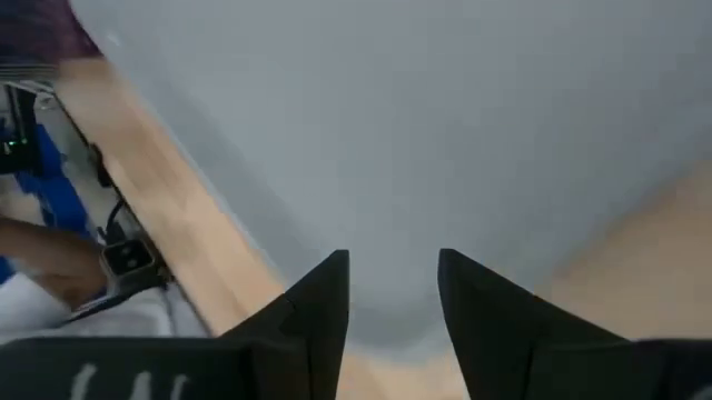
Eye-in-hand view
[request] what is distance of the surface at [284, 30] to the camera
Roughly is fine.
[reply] 19 centimetres
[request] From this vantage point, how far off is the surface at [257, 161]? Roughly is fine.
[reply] 25 centimetres
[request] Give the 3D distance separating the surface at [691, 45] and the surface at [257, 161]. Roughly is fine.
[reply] 22 centimetres
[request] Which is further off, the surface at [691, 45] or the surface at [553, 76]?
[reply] the surface at [553, 76]
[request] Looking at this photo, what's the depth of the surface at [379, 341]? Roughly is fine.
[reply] 20 centimetres
